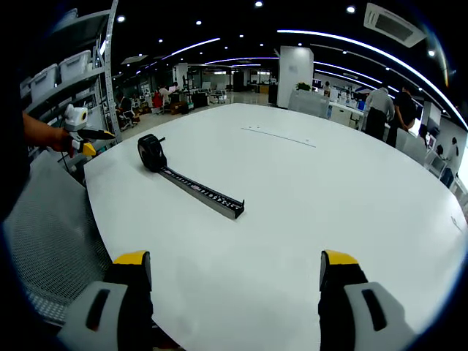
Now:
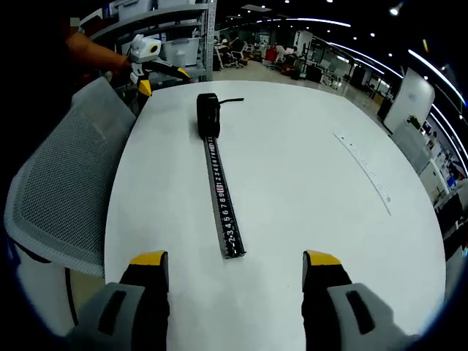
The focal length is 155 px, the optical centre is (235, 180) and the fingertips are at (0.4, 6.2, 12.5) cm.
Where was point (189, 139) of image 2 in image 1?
[145, 176]
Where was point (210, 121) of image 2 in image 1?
[157, 156]
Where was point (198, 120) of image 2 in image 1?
[144, 161]
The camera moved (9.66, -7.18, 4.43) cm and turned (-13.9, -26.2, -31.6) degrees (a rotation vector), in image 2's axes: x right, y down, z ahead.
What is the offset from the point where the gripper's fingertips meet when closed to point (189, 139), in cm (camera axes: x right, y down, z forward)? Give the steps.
Same point in image 1: (145, 176)
Lens distortion: too large to triangulate
Estimated depth ≈ 31.3 cm
Right of the camera ≈ -10.0 cm
Down from the camera ≈ -8.9 cm
From the fingertips = (right, down, depth) - fingertips = (-10.0, -8.9, 31.3) - (0.4, 6.2, 12.5) = (-10.4, -15.1, 18.8) cm
Is that point where the fingertips would close? no
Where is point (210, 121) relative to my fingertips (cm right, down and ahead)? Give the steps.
Same point in image 1: (157, 156)
Lens distortion: too large to triangulate
Estimated depth ≈ 28.6 cm
Right of the camera ≈ -5.0 cm
Down from the camera ≈ -11.6 cm
From the fingertips = (right, down, depth) - fingertips = (-5.0, -11.6, 28.6) - (0.4, 6.2, 12.5) = (-5.4, -17.8, 16.1) cm
Is that point where the fingertips would close? no
